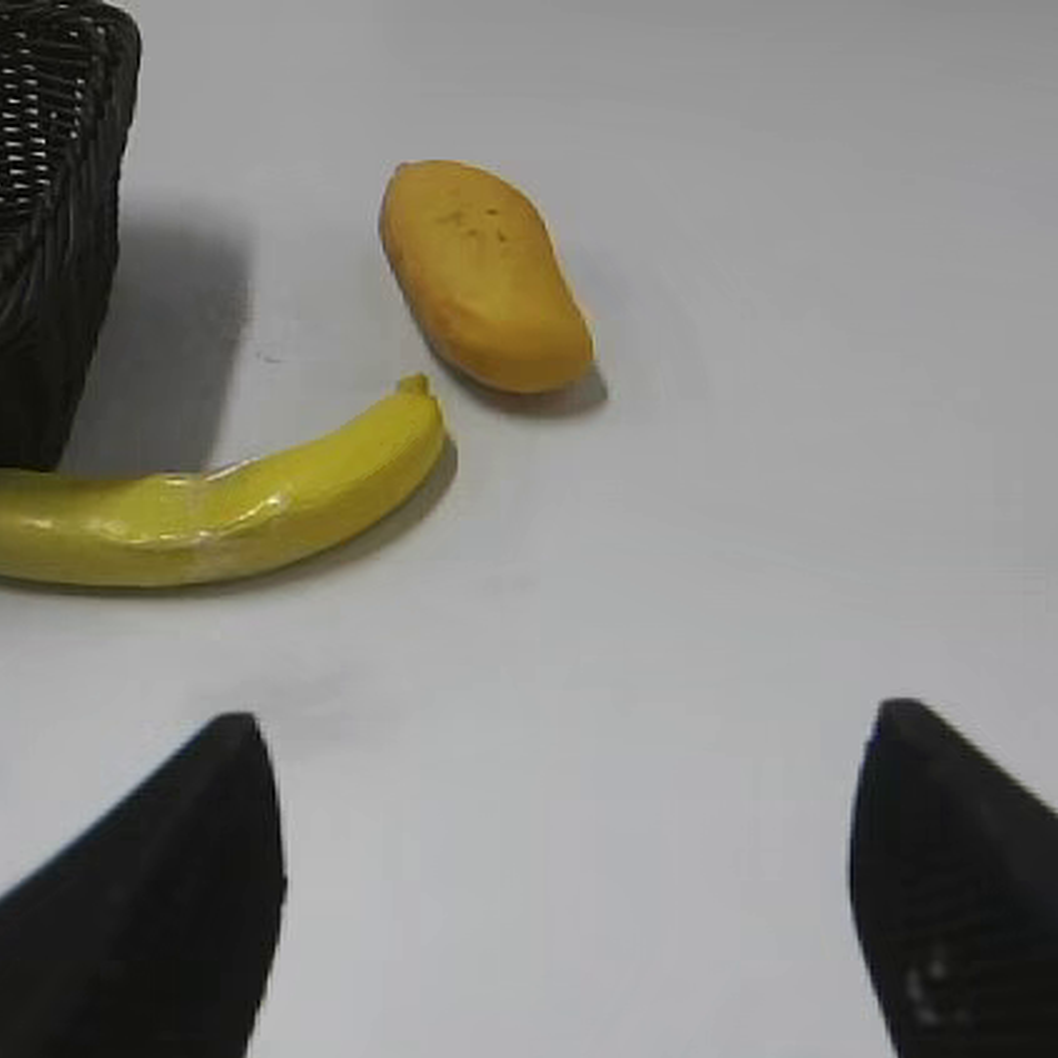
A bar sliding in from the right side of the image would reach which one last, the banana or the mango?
The banana
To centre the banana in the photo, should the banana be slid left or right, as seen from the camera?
Right
